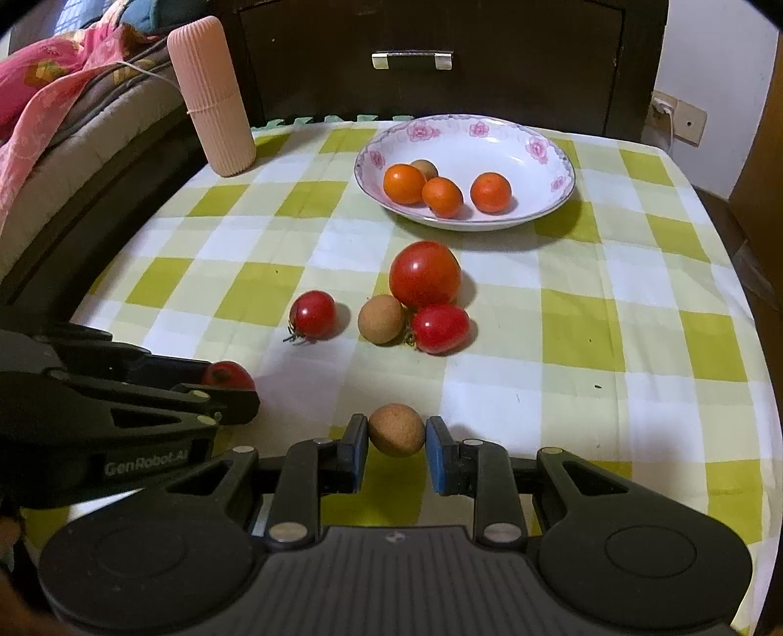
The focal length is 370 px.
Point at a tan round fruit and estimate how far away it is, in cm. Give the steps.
Position in the image: (395, 429)
Edge pixels: (396, 403), (396, 457)
Size in the image = 457 - 403 = 54 px
True size ~ 2.1 cm
Distance from the camera = focal length * true size / size in the image = 370 * 2.1 / 54 = 14.4 cm
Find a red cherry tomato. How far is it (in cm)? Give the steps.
Position in the image: (425, 274)
Edge pixels: (389, 281), (459, 267)
Size in the image = sqrt((459 - 389)**2 + (281 - 267)**2) = 71 px
True size ~ 4.3 cm
Distance from the camera = focal length * true size / size in the image = 370 * 4.3 / 71 = 22.4 cm
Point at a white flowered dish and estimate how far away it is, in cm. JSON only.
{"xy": [466, 147], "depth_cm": 32.3}
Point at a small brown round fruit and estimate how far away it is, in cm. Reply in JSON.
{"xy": [425, 166], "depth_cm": 27.8}
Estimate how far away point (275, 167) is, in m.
0.357
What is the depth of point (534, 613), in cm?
3.7
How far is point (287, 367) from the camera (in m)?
0.219
